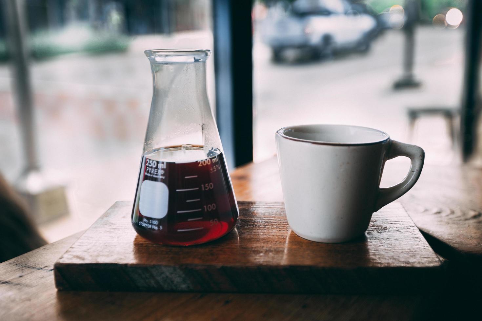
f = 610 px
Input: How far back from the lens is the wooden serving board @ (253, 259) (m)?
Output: I'd say 0.422 meters.
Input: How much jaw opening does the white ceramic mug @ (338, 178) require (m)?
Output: Somewhere near 0.104 meters.
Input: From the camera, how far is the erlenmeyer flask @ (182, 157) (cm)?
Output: The camera is 45.8 centimeters from the erlenmeyer flask @ (182, 157).
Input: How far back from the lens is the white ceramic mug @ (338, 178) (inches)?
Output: Depth: 16.7 inches.
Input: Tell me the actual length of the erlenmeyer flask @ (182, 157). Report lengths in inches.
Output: About 5.7 inches.
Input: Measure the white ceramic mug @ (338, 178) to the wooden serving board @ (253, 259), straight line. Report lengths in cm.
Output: Estimated: 8.1 centimeters.
